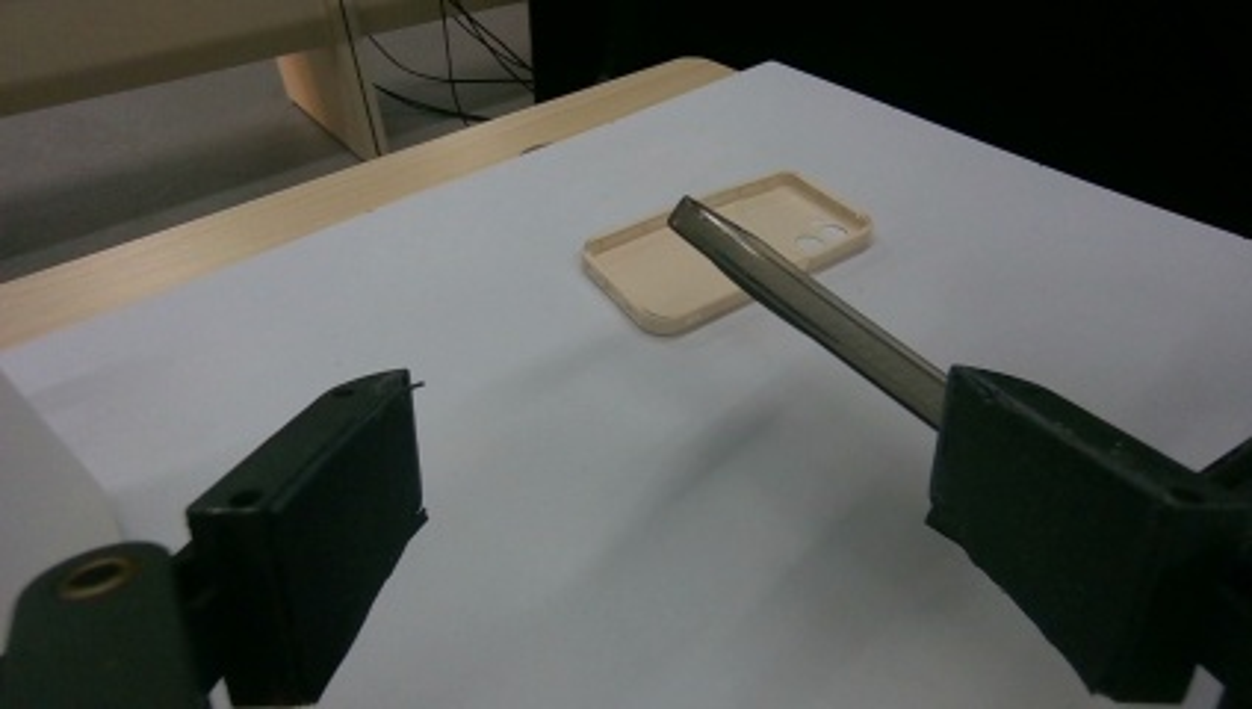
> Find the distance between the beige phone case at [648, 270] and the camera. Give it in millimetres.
approximately 362 mm
